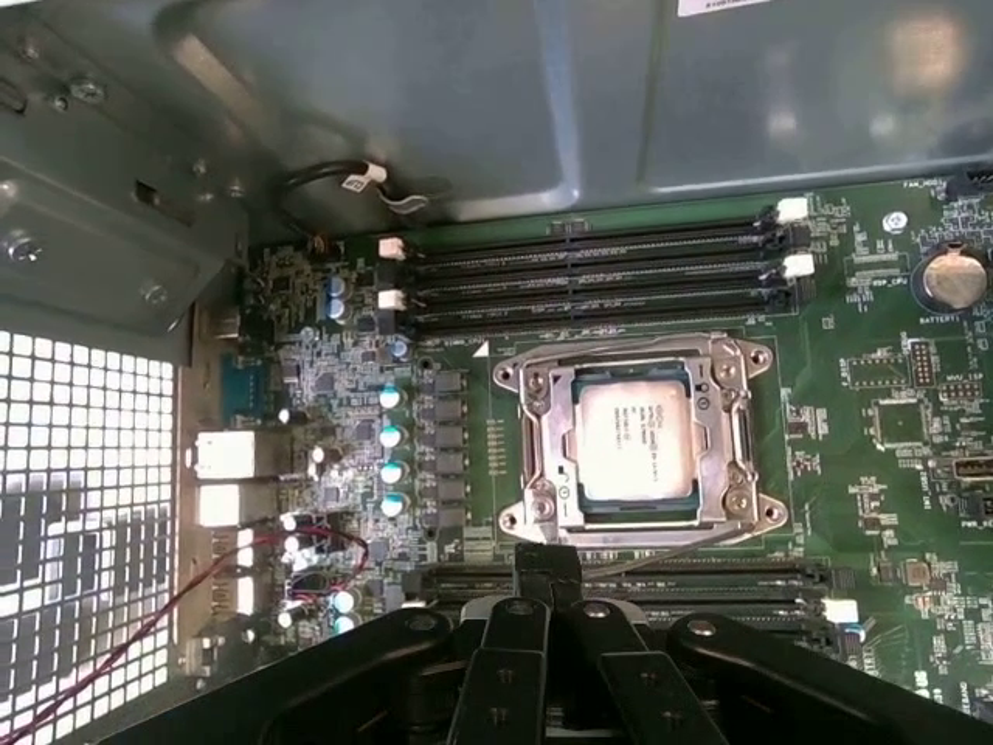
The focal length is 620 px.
Edge to edge, the cpu spans 0.040 metres.
In this image, the depth of the cpu is roughly 0.220 metres.
